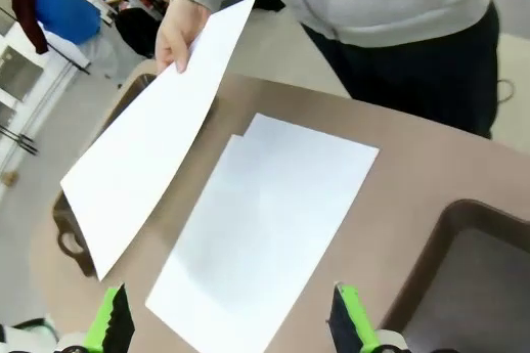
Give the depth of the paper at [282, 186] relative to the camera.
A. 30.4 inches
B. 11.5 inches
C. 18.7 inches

C

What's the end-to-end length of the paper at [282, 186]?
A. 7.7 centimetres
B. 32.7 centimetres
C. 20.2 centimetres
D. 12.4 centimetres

B

